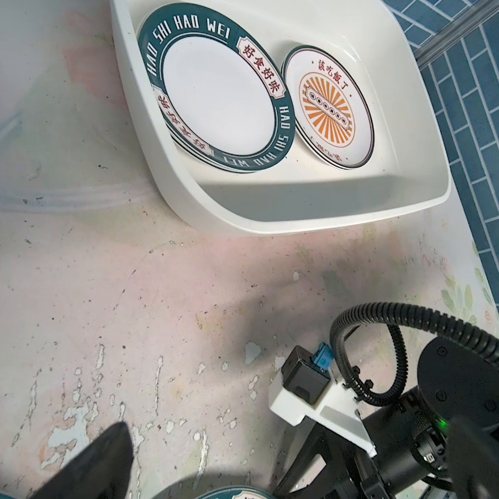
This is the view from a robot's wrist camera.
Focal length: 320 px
Question: Is the plate located at x=222, y=96 less than 20 centimetres from the gripper's fingertips?
Answer: no

